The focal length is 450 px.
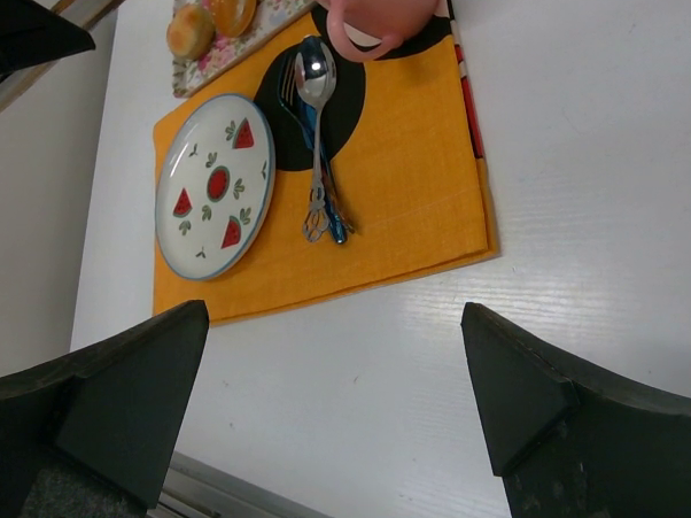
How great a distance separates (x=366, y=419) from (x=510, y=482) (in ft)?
0.838

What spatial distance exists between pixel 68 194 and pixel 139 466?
0.780 m

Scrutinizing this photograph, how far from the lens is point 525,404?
0.297 ft

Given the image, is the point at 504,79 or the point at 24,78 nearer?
the point at 504,79

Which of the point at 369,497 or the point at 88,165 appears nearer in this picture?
the point at 369,497

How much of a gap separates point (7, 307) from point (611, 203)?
79.5cm

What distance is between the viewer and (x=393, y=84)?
0.368m

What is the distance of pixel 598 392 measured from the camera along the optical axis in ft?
0.239

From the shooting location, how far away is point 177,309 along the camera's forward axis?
0.135 metres

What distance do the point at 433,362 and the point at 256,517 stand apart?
0.229 m

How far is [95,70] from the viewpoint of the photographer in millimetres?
791

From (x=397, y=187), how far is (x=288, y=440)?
9.26 inches

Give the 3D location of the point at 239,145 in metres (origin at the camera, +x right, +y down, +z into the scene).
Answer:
(-0.112, -0.120, 0.477)

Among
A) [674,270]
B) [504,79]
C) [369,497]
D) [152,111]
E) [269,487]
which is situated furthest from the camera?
[152,111]

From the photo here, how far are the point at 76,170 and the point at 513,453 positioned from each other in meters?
0.849

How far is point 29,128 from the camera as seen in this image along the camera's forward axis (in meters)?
0.710

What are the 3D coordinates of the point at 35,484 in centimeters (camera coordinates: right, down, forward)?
(-5.2, 3.8, 7.6)

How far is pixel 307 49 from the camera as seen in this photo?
41.4cm

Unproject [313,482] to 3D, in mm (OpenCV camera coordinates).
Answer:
(-26, 183, 369)

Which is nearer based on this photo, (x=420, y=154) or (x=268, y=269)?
(x=420, y=154)

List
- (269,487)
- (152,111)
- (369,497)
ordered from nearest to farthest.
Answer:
(369,497) < (269,487) < (152,111)

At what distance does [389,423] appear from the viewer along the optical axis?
333 mm

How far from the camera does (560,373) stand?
0.084 metres
